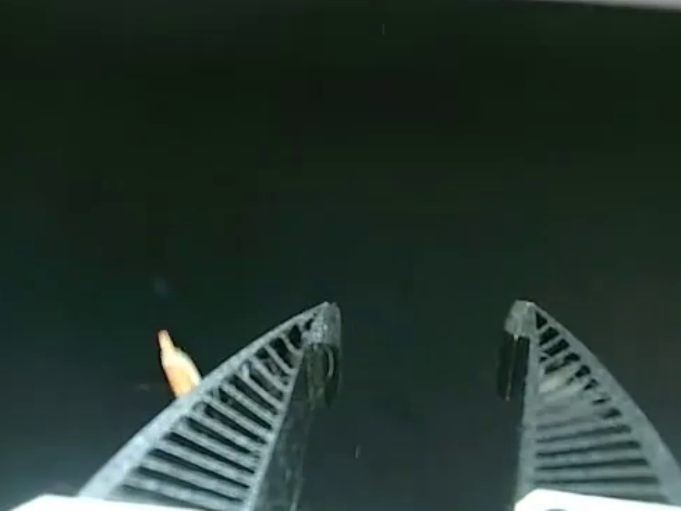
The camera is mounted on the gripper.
Query: Find the depth of the surface at <617, 320>.
Result: 31.9 centimeters
Query: distance from camera to the surface at <638, 126>?
Result: 36.5 centimeters
Query: Please compare the surface at <658, 290> and the surface at <429, 56> and say which is nearer to the camera.
Result: the surface at <658, 290>
Query: what depth is the surface at <230, 114> at
Result: 42.2 centimeters
